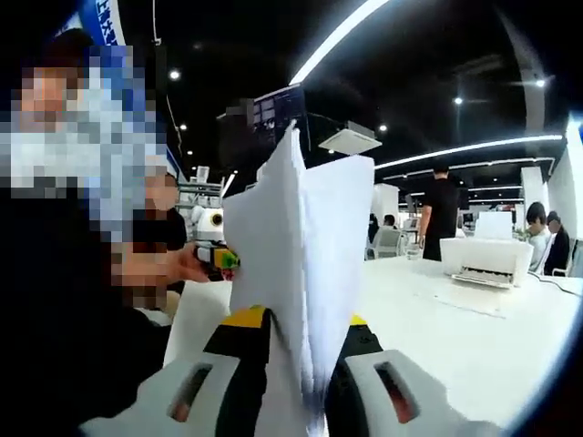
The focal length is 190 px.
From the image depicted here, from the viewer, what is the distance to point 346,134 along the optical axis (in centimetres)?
297.2

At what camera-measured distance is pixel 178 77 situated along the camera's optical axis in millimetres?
1827

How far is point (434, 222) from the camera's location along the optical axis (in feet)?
4.61

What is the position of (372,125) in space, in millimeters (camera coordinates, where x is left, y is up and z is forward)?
(-1480, 1785, 3017)

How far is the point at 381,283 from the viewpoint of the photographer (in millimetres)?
551

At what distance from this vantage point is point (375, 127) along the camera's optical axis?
3.06 metres

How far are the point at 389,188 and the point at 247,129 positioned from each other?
5706 millimetres

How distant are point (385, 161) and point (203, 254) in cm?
506.4

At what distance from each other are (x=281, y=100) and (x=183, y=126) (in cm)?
349.4

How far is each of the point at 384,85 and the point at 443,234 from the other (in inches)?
83.80

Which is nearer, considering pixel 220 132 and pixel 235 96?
pixel 220 132

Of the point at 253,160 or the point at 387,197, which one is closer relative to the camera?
the point at 253,160

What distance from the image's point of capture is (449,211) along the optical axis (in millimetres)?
1305

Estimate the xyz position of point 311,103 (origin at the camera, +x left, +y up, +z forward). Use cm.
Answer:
(-32.2, 191.4, 267.8)

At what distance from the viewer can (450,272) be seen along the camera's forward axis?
0.56 metres

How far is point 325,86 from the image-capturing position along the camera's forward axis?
7.355 ft

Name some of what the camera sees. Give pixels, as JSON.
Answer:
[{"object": "white printer", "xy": [483, 259]}, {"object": "table", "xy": [474, 337]}]

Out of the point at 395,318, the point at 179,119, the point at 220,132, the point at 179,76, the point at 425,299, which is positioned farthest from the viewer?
the point at 179,119
